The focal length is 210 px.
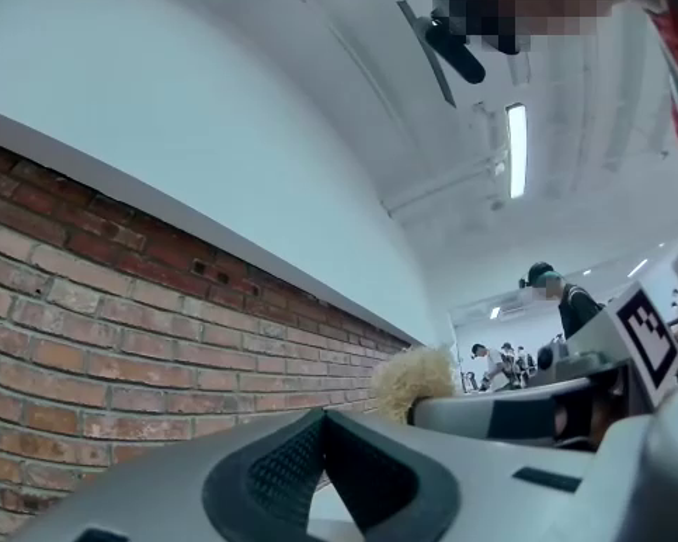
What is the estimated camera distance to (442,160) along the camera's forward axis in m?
2.381

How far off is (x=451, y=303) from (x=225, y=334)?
3345 mm

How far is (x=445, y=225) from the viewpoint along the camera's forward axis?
308.2 centimetres

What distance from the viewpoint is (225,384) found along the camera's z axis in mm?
455

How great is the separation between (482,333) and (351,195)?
3885 mm

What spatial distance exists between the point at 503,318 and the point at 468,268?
1544mm

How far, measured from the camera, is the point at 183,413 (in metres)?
0.336

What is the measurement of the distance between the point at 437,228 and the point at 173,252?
10.904ft

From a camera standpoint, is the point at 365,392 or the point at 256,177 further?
the point at 365,392

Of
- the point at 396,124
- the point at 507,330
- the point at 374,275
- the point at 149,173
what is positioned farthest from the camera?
the point at 507,330

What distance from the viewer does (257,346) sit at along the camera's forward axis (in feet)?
1.939

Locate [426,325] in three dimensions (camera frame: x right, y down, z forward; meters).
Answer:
(0.994, 0.590, 2.273)

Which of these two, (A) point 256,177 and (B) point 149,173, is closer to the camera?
(B) point 149,173

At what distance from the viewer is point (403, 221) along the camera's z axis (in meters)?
2.934

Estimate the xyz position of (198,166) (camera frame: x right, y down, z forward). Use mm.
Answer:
(-352, -283, 468)

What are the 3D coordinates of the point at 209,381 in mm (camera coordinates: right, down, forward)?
(-321, 267, 425)

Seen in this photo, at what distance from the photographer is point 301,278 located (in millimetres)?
734

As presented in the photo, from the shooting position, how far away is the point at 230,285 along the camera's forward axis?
23.24 inches

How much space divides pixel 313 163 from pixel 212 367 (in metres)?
1.077

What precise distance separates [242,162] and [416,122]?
2154 millimetres

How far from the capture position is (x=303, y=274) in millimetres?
709

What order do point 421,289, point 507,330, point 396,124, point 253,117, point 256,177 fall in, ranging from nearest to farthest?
1. point 256,177
2. point 253,117
3. point 396,124
4. point 421,289
5. point 507,330

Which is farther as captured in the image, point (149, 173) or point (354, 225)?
point (354, 225)
